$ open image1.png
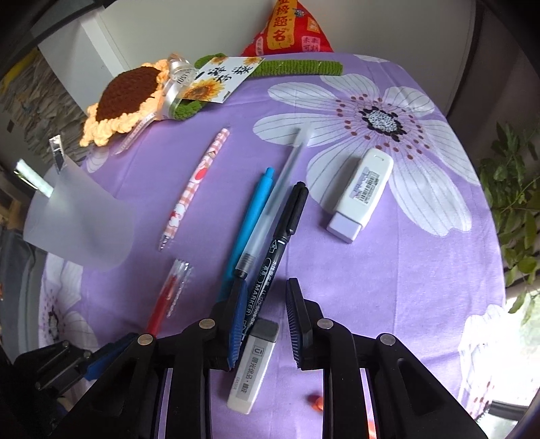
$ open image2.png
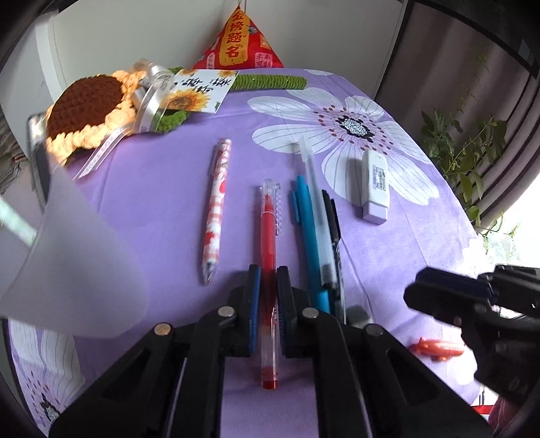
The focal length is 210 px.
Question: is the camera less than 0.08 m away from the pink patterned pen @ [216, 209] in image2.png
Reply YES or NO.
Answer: NO

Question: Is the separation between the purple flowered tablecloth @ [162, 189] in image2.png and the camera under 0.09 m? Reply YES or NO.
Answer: NO

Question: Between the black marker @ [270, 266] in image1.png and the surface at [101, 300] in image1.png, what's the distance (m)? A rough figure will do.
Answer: 0.17 m

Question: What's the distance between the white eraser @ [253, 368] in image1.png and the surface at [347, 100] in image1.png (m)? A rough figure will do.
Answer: 0.26 m

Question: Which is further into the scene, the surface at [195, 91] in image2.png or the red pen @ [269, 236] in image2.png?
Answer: the surface at [195, 91] in image2.png

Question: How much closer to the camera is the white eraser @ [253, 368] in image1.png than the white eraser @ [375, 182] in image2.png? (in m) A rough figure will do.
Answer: 0.06 m

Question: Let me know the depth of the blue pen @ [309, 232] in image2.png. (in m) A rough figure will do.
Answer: 0.14 m

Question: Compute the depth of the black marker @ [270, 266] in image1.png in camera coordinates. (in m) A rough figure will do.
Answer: 0.13 m

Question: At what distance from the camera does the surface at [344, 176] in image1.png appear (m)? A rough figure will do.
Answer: 0.15 m

